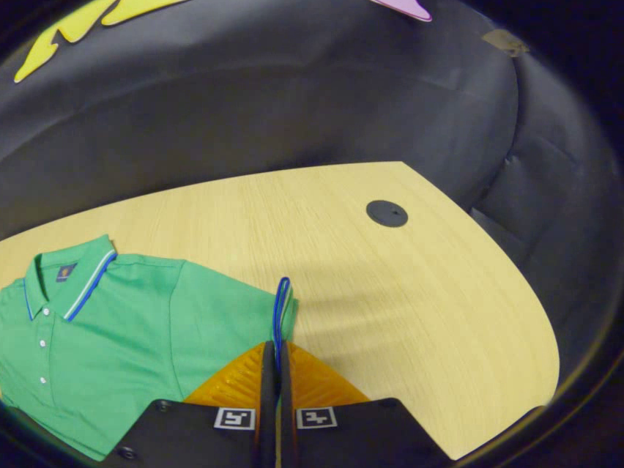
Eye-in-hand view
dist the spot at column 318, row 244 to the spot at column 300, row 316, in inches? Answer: 3.5 inches
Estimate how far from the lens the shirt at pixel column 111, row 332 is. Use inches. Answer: 4.9 inches
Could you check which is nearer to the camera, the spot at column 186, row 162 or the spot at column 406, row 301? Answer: the spot at column 406, row 301
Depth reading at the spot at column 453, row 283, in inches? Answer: 8.1 inches
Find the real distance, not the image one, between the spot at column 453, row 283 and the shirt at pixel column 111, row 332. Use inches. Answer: 12.7 inches
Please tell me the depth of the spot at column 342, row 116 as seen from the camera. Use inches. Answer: 12.6 inches
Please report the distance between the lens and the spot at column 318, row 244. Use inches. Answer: 9.3 inches
